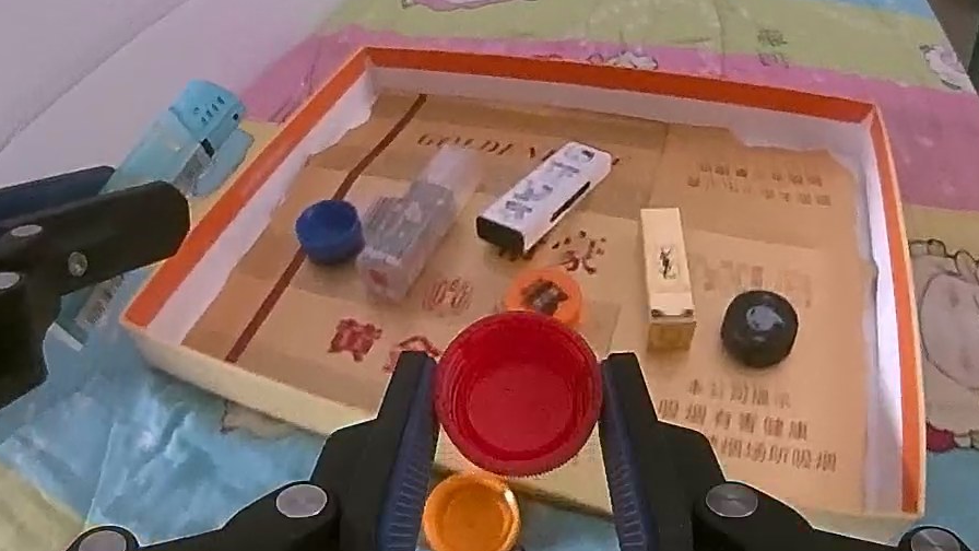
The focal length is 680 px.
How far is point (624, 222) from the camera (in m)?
0.303
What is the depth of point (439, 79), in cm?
39.6
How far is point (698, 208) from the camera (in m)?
0.309
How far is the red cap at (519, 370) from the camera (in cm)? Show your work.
Actual span ~ 3.0 cm
Opposite edges: (519, 311), (519, 477)
Span in the image = 477 - 311 = 166 px
Distance from the camera = focal length * actual span / span in the image = 680 * 3.0 / 166 = 12.3 cm
